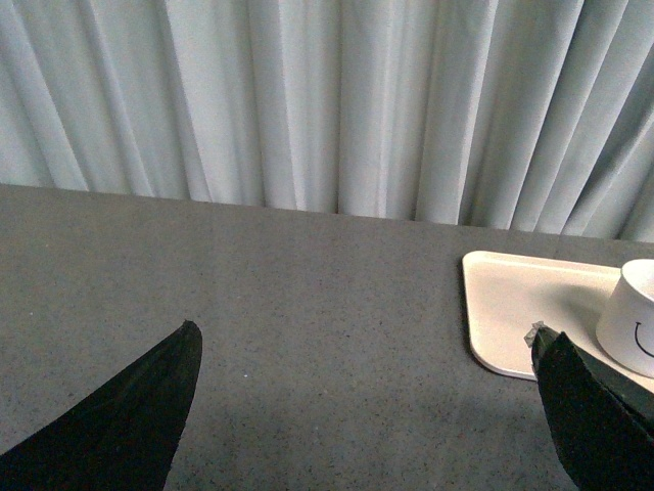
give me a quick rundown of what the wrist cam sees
A dark grey speckled surface with a pale grey curtain hanging behind it. On the right there's a cream tray with a white cup on it, partly cut off by the frame edge. Two black gripper fingers show at the bottom left and bottom right.
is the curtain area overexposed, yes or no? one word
No
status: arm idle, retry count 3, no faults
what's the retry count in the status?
The retry count is 3.
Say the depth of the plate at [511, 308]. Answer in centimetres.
49.4 cm
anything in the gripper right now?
No, the gripper is open and isn't holding anything.
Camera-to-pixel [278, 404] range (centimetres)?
36.4 cm
